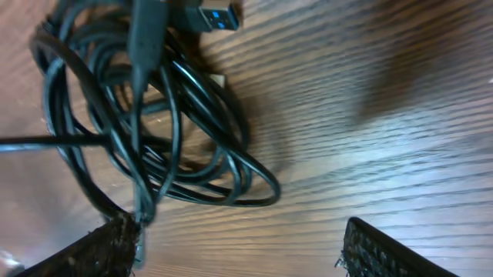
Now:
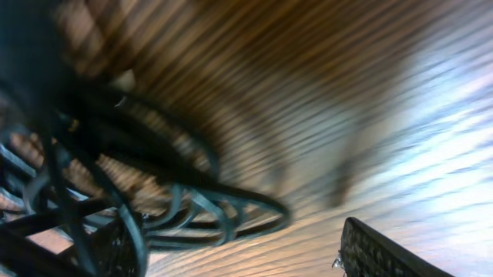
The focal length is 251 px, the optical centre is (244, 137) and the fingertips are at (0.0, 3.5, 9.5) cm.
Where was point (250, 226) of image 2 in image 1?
[248, 198]
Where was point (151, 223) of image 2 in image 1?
[181, 174]
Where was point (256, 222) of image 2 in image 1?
[254, 196]
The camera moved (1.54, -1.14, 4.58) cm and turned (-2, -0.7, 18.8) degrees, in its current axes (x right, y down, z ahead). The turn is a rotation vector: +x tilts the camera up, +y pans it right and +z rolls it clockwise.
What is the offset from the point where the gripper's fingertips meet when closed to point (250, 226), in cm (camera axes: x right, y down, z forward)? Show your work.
Same point in image 1: (248, 198)
Lens distortion: small
With the camera's turn undone = (248, 198) rotated by (2, 0.7, -18.8) degrees = (269, 184)
Parallax in y = 184 - 226 = -42 px
Pixels from centre = 184 - 137 = 47 px
Depth = (focal length * move down - pixels from centre * move ahead) / parallax = (251 * (-1.14) - 47 * 4.58) / (-42) = (-286.14 - 215.26) / (-42) = -501.4 / (-42) = 11.9 cm
Right of the camera = (x - centre x) * depth / focal length = (250 - 244) * 11.9 / 251 = 0.3 cm
Down from the camera = (y - centre y) * depth / focal length = (226 - 137) * 11.9 / 251 = 4.2 cm
Offset = (right, down, depth) - fingertips = (0.3, 4.2, 11.9) - (0.0, 3.5, 9.5) = (0.3, 0.7, 2.4) cm
If I closed now, would that point be between the fingertips? no
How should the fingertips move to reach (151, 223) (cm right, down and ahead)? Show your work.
Same point in image 1: (181, 174)
Lens distortion: small
With the camera's turn undone = (181, 174) rotated by (2, 0.7, -18.8) degrees = (198, 183)
Parallax in x = 198 - 151 = 47 px
Pixels from centre = 198 - 244 = -46 px
Depth = (focal length * move right - pixels from centre * move ahead) / parallax = (251 * 1.54 - (-46) * 4.58) / 47 = (386.54 - (-210.68)) / 47 = 597.22 / 47 = 12.7 cm
Right of the camera = (x - centre x) * depth / focal length = (151 - 244) * 12.7 / 251 = -4.7 cm
Down from the camera = (y - centre y) * depth / focal length = (223 - 137) * 12.7 / 251 = 4.4 cm
Offset = (right, down, depth) - fingertips = (-4.7, 4.4, 12.7) - (0.0, 3.5, 9.5) = (-4.7, 0.9, 3.2) cm
If I closed now, would that point be between the fingertips? no
